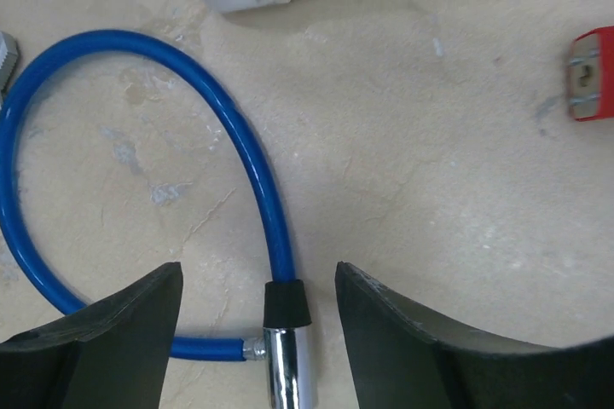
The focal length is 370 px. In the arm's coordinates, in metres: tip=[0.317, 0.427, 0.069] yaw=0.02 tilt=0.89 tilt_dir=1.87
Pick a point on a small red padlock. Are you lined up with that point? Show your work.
Small red padlock: pixel (593, 57)
Going straight down, the gripper lands at: (283, 263)
Offset right in the image: about 0.125 m
Offset up in the image: about 0.084 m
Image right, in the arm's axes = (cos(yaw), sin(yaw)) = (cos(0.02), sin(0.02)) = (1.000, 0.020)
Image up, in the arm's axes = (-sin(yaw), cos(yaw)) = (-0.020, 1.000)
Move = offset right * image right + offset up * image up = 0.125 * (1.000, 0.020) + 0.084 * (-0.020, 1.000) = (0.123, 0.087) m
New position = tip + move = (0.317, 0.427) + (0.123, 0.087) = (0.440, 0.514) m
Distance to move = sqrt(0.123^2 + 0.087^2) = 0.151 m
Lined up (within 0.02 m)? 0.151 >= 0.02, so no
